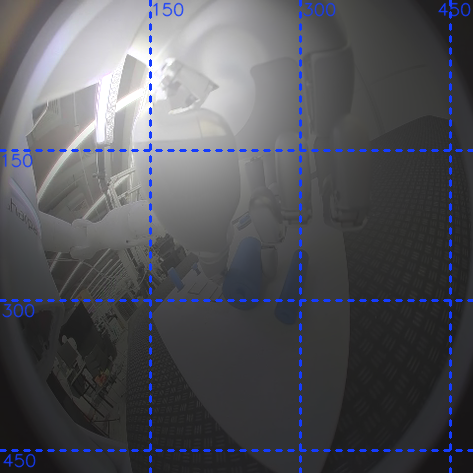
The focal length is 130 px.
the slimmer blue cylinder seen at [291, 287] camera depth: 87 millimeters.
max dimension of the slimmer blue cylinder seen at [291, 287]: 53 millimeters.
